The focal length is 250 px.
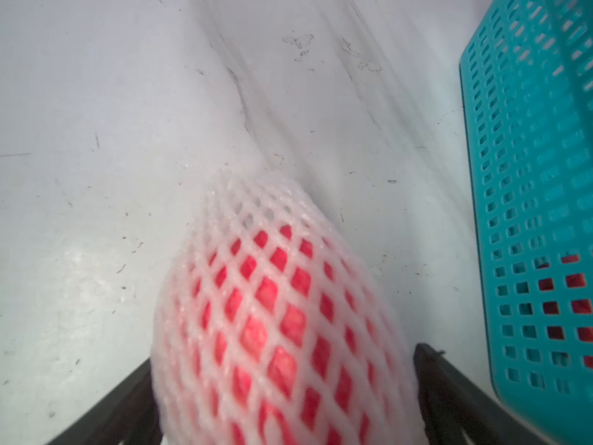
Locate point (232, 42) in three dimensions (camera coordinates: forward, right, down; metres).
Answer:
(0.181, -0.047, -0.124)

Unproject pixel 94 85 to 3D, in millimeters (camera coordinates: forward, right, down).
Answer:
(144, -121, -76)

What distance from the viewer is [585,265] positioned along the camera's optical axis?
11.4 cm

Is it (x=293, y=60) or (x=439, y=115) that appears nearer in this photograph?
(x=293, y=60)

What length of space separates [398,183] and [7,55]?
25.2cm

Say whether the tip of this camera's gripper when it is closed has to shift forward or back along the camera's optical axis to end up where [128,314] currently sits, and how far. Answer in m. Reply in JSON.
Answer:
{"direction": "forward", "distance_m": 0.022}

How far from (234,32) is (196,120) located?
0.081 meters

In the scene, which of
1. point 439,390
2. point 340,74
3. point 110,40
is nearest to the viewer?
point 439,390

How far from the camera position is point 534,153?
0.482 ft

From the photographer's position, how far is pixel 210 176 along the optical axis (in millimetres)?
148

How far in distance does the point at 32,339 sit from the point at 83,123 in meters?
0.104

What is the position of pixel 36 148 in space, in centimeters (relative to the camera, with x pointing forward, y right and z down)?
(12.7, -13.7, -3.6)

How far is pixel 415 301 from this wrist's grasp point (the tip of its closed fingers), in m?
0.100

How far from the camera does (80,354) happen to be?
0.109m

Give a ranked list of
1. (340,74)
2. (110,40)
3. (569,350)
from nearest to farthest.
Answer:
(569,350), (110,40), (340,74)

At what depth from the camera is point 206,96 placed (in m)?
0.162

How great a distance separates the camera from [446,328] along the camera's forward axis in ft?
0.528

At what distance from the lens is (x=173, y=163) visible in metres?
0.144

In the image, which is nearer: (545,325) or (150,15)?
(545,325)

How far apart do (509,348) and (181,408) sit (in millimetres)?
173

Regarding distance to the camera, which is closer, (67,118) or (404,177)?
(67,118)

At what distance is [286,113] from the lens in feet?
0.575

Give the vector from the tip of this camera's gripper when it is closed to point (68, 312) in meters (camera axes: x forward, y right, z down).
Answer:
(0.016, -0.103, -0.011)

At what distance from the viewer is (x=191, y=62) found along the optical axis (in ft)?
0.546

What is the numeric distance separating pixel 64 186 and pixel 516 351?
255 millimetres

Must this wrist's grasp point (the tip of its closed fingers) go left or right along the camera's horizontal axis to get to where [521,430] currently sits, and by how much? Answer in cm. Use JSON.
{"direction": "right", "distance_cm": 5.4}

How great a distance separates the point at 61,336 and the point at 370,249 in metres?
0.164
